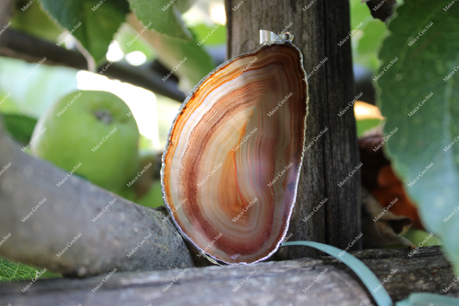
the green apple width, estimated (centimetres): 5
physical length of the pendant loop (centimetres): 1
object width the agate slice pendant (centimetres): 5
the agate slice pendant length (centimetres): 8
